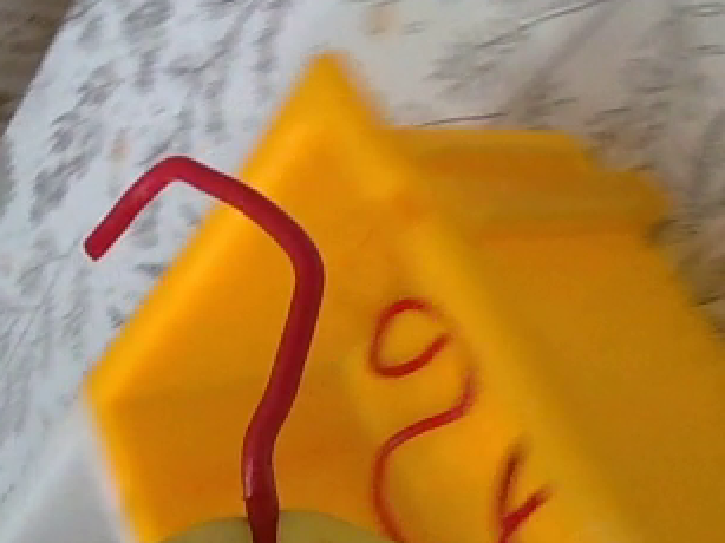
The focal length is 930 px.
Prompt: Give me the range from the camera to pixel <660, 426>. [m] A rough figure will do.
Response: About 0.15 metres from the camera.

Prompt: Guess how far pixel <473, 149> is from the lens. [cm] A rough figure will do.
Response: 17 centimetres or so.

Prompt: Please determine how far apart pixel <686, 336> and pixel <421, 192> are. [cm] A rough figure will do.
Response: Estimated: 7 centimetres.

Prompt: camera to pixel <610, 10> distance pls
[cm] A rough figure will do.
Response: It's about 21 centimetres away.

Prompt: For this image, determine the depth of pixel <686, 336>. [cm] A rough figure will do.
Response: Approximately 18 centimetres.

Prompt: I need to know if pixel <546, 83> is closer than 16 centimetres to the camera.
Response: No.

